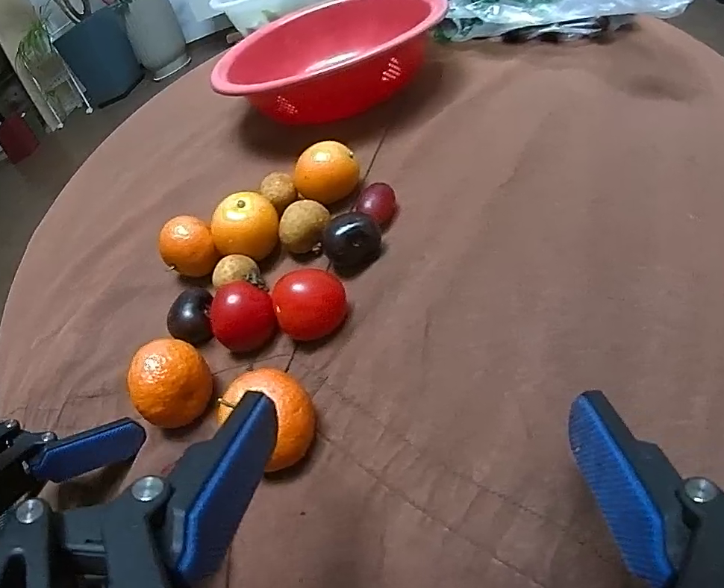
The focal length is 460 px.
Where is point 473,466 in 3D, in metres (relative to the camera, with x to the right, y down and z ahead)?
(0.038, 0.062, 0.152)

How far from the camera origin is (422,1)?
31.7 cm

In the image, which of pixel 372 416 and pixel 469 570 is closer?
pixel 469 570

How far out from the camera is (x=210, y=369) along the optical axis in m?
0.198

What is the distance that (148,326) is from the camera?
247 mm

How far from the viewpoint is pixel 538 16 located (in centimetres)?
28.2

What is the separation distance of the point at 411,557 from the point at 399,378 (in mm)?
72

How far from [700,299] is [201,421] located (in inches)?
8.99

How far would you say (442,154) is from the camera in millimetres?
264

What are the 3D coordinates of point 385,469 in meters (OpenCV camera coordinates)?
(0.007, 0.065, 0.161)

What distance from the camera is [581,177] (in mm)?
221

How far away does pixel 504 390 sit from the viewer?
0.165 meters

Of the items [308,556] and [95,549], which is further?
[308,556]

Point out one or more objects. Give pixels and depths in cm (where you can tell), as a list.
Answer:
- mandarin (281, 423)
- round table (643, 236): 18.7 cm
- red colander bowl (336, 54)

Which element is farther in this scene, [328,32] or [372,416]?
[328,32]

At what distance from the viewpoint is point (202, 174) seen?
336 mm

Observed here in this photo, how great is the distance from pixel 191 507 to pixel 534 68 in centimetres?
35.4

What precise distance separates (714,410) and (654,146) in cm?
16.7
